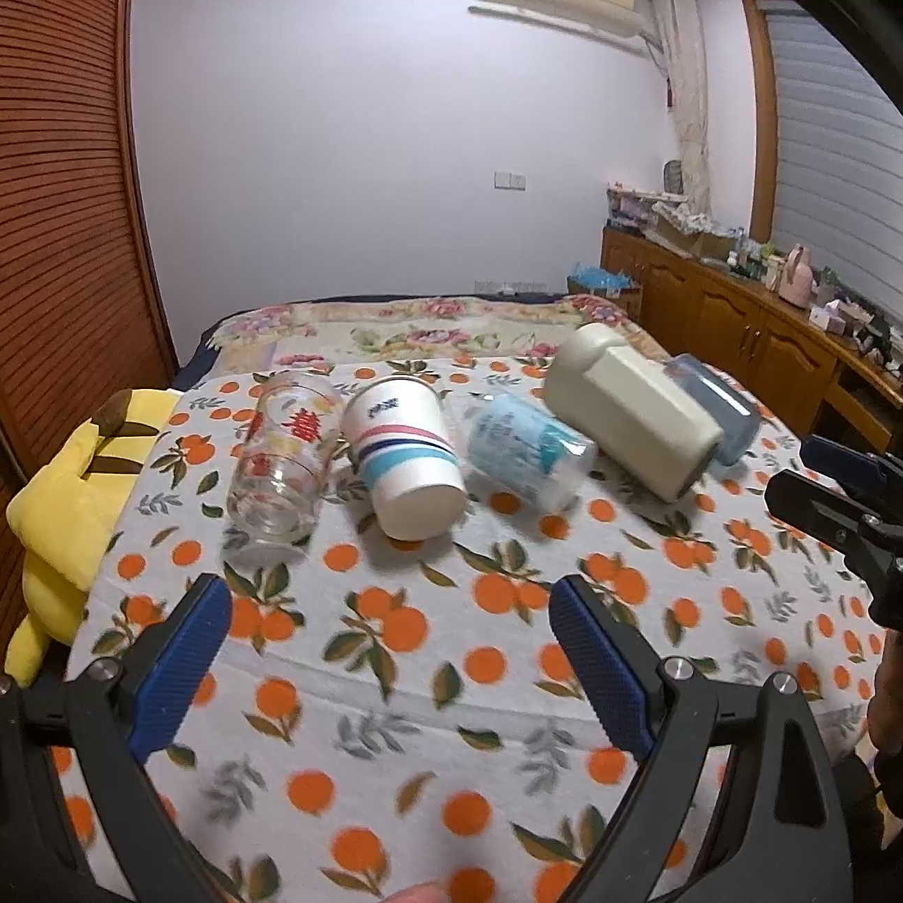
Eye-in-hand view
Query: Suppose the image is cut in two down the middle and only the left piece is saved. Is the yellow plush toy in the saved piece?
Result: Yes.
Query: Held up as a printed transparency and seen from its reverse side, which side of the yellow plush toy would the white paper cup be on, left or right?
Result: Left.
